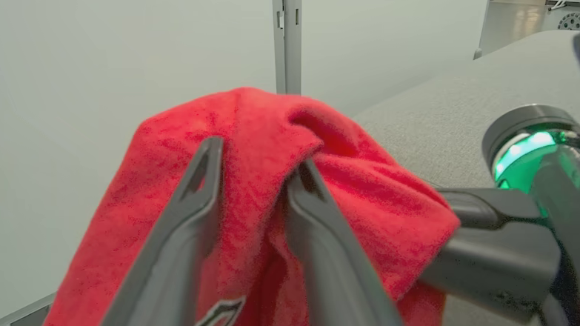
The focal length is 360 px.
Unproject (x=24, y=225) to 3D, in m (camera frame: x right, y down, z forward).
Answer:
(-0.429, 0.105, 0.540)

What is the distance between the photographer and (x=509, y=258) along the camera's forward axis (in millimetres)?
127

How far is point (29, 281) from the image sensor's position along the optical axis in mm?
580

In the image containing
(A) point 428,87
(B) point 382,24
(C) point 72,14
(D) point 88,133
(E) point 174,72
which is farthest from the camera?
(B) point 382,24

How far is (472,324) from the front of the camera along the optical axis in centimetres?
48.0

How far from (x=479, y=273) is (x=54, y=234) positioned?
0.655 metres

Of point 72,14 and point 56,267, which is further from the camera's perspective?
point 56,267

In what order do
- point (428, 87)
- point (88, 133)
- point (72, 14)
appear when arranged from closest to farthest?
point (72, 14), point (88, 133), point (428, 87)

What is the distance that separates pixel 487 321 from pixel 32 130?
0.659 m

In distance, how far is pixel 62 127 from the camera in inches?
20.58

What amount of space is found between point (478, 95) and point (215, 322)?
2.205 feet

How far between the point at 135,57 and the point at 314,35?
17.07 inches

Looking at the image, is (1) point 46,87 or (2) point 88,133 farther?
(2) point 88,133

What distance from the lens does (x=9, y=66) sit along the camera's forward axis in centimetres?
44.0

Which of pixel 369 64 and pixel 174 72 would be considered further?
pixel 369 64

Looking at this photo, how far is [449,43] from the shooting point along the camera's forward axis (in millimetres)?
1246

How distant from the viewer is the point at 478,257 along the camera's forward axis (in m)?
0.126

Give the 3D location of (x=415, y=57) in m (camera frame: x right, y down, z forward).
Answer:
(0.385, -0.327, 1.144)

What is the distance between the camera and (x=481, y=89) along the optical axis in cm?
68.3

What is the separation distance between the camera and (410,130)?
0.574m

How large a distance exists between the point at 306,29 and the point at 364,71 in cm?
26.2

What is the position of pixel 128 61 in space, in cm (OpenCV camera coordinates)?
(-26.6, -16.8, 55.7)

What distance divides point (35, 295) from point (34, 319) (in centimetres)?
9.8
